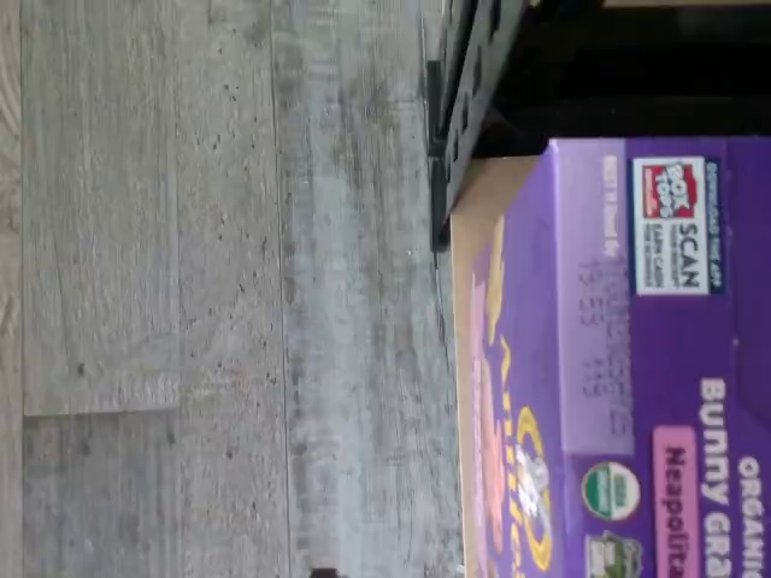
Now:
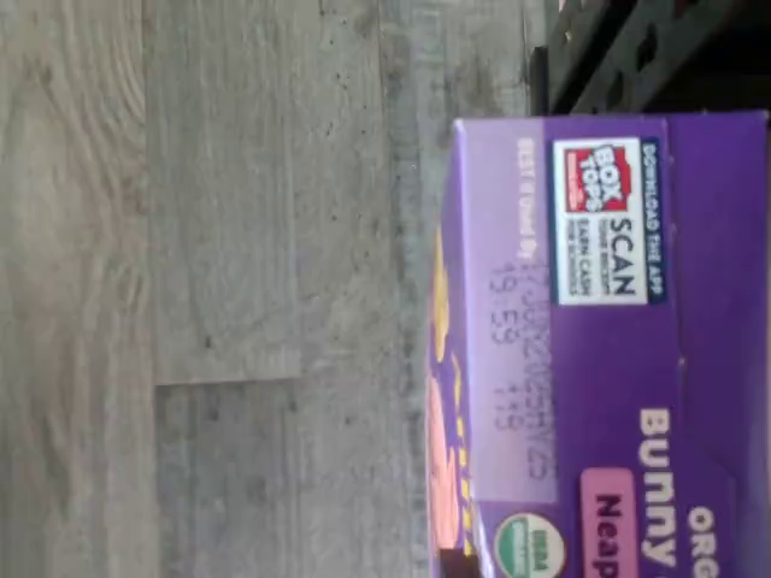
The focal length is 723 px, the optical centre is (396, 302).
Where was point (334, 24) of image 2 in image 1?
[223, 33]
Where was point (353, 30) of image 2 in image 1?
[244, 39]
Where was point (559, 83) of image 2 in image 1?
[442, 98]
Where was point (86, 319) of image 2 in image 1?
out of view
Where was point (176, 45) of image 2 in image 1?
[55, 53]
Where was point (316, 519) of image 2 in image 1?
[193, 560]
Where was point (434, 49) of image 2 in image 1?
[328, 61]
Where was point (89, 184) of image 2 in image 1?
out of view
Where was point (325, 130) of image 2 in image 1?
[212, 144]
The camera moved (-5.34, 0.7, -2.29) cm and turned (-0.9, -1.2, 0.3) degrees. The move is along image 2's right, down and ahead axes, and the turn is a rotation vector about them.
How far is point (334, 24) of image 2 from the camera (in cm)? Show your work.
In image 1: (223, 33)
Lens distortion: small
Corrected for the turn = (223, 33) rotated by (0.9, 1.2, -0.3) degrees = (237, 22)
Shift in x = 237 − 334 = -97 px
Pixels from centre = 237 − 396 = -159 px
Depth = (focal length × move right − pixels from centre × move ahead) / shift = (723 × (-5.34) − (-159) × (-2.29)) / (-97) = (-3860.82 − 364.11) / (-97) = -4224.93 / (-97) = 43.6 cm
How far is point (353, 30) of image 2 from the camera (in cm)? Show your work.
In image 1: (244, 39)
Lens distortion: small
Corrected for the turn = (244, 39) rotated by (0.9, 1.2, -0.3) degrees = (258, 28)
Shift in x = 258 − 353 = -95 px
Pixels from centre = 258 − 396 = -138 px
Depth = (focal length × move right − pixels from centre × move ahead) / shift = (723 × (-5.34) − (-138) × (-2.29)) / (-95) = (-3860.82 − 316.02) / (-95) = -4176.84 / (-95) = 44.0 cm
